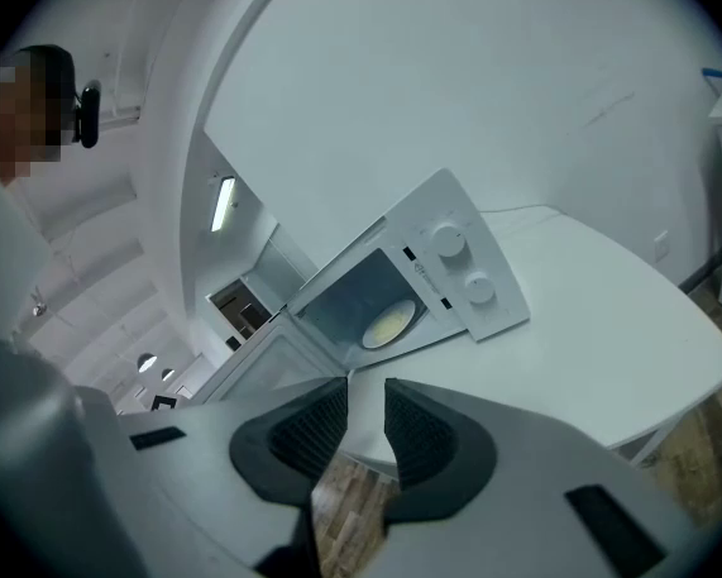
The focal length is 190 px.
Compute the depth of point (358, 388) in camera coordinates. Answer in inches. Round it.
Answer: about 18 inches
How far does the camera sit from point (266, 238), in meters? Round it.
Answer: about 3.82 meters
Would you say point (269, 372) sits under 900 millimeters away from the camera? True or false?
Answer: true
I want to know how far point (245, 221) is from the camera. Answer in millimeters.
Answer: about 3313 millimeters
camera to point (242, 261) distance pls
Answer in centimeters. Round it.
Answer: about 420 centimeters
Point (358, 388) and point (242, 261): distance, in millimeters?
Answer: about 4801 millimeters
